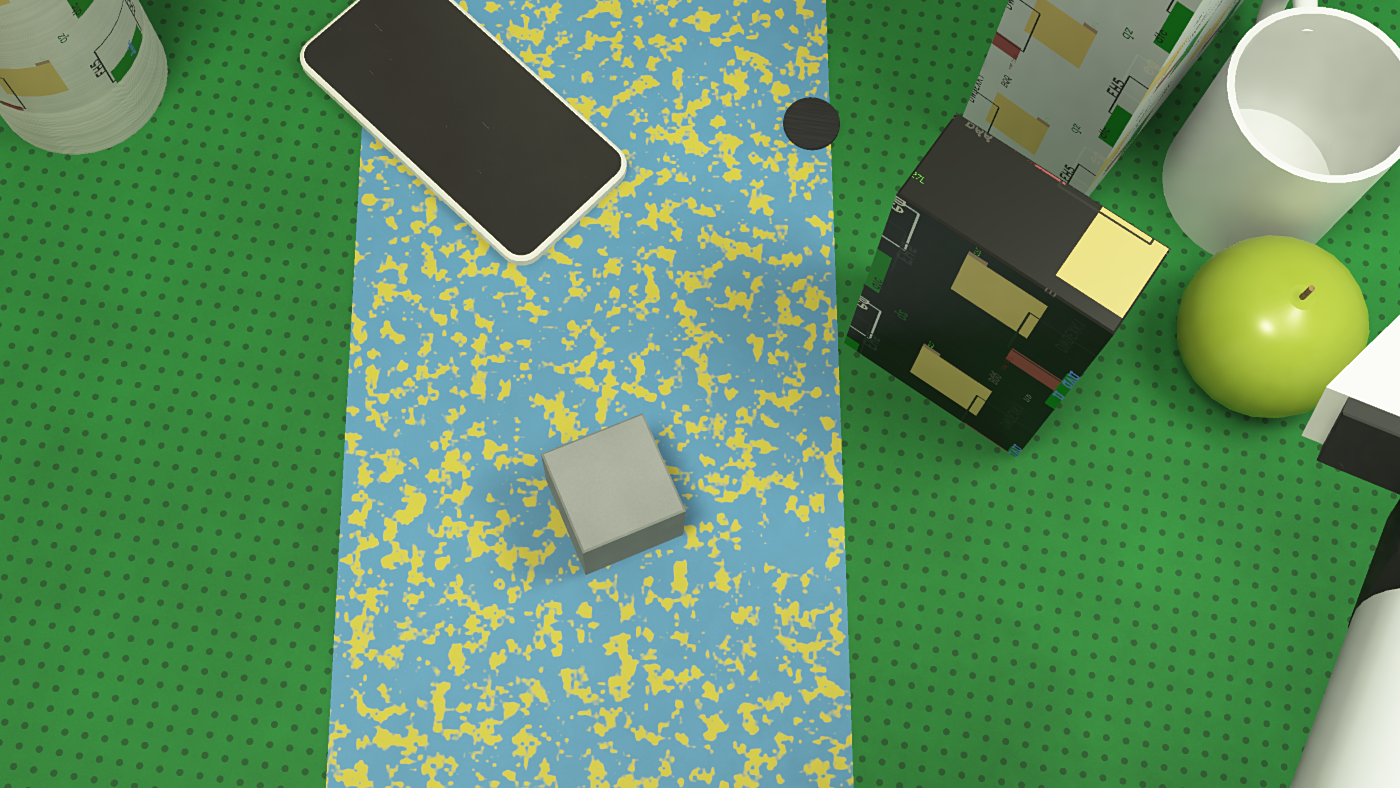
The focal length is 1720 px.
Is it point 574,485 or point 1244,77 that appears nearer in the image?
point 574,485

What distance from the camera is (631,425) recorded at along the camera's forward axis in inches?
26.84

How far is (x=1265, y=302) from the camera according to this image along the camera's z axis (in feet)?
2.24

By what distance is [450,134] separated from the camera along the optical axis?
0.76 metres

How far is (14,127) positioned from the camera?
745 millimetres

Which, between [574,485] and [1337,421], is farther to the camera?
[574,485]

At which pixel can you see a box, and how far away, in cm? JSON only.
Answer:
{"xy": [996, 285], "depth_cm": 60.4}

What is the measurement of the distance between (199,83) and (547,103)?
15.6 centimetres

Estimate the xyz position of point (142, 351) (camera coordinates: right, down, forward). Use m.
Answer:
(-0.236, -0.018, 0.730)

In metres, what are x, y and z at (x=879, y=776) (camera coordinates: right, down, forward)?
(0.072, 0.153, 0.688)

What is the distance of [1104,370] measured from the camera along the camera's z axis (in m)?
0.74

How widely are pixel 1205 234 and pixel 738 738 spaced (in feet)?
0.98

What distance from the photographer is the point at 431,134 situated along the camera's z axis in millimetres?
755

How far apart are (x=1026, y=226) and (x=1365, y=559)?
24.8 cm

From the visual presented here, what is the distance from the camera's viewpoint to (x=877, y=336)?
71.2cm

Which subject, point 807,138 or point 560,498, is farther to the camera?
point 807,138

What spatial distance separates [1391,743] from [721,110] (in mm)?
470

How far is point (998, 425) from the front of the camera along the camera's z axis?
0.71 metres

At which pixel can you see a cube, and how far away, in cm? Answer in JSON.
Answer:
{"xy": [614, 493], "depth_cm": 67.3}
